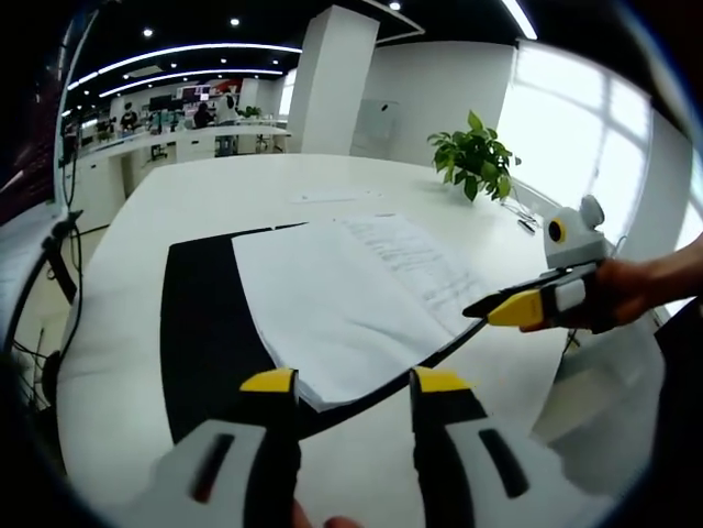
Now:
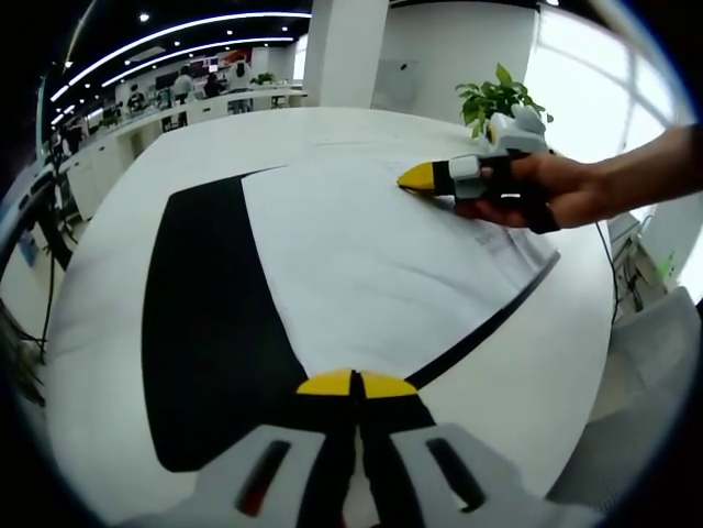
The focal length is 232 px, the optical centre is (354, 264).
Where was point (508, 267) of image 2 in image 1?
[447, 318]
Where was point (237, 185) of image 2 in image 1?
[228, 244]
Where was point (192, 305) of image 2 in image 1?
[202, 346]
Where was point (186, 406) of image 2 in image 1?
[201, 418]
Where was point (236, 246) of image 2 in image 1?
[232, 302]
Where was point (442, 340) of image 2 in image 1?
[382, 376]
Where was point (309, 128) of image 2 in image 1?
[290, 181]
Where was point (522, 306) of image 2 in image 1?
[457, 350]
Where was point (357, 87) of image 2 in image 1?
[339, 128]
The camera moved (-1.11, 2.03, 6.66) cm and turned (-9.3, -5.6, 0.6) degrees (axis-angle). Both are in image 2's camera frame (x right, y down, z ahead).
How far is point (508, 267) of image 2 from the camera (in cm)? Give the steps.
Same point in image 1: (447, 318)
Lens distortion: too large to triangulate
Estimated depth ≈ 19.7 cm
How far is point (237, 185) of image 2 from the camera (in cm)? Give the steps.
Same point in image 1: (228, 244)
Lens distortion: too large to triangulate
Estimated depth ≈ 26.2 cm
